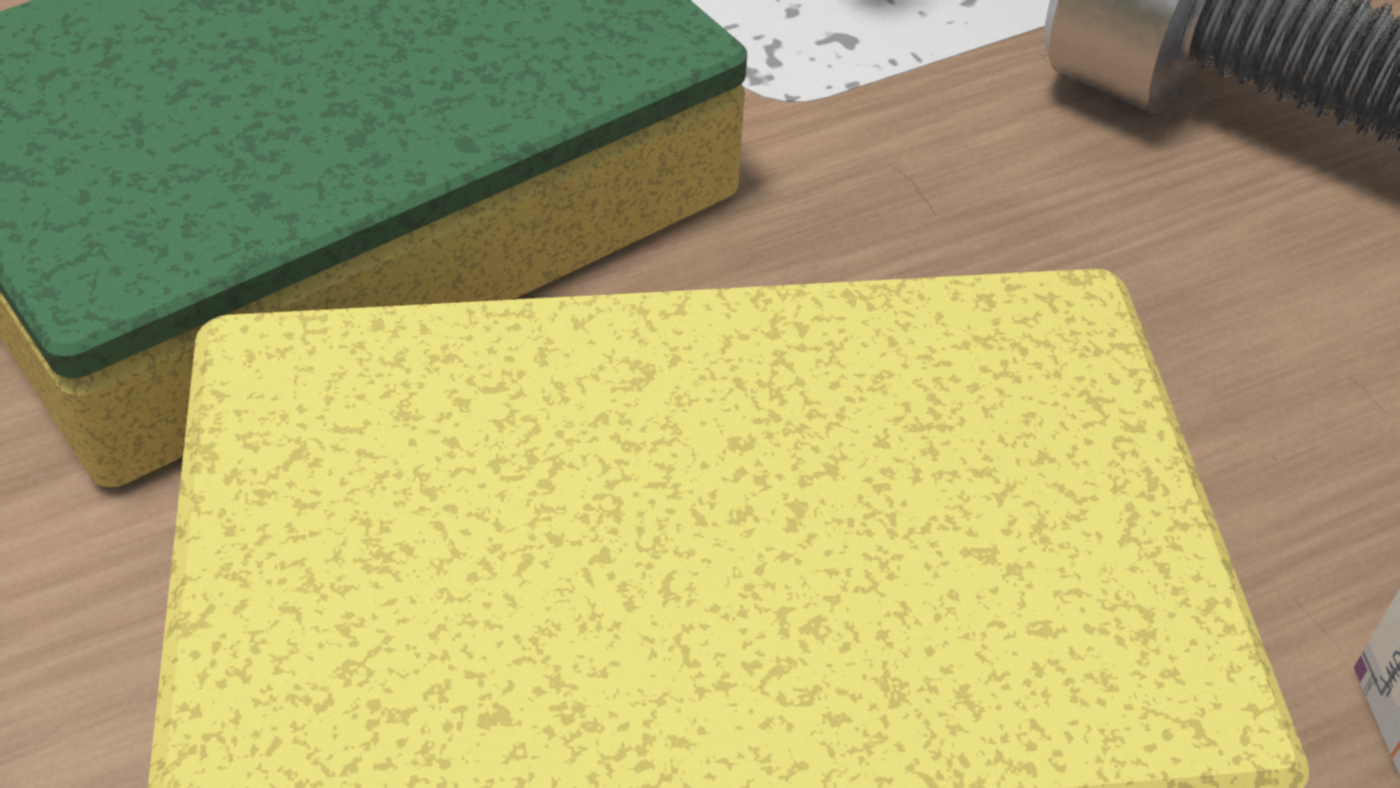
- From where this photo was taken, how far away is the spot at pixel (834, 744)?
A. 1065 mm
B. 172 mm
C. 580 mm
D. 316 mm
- B
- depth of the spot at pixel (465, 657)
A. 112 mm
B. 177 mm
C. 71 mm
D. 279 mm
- B
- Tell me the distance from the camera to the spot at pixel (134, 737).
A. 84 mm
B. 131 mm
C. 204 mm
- C
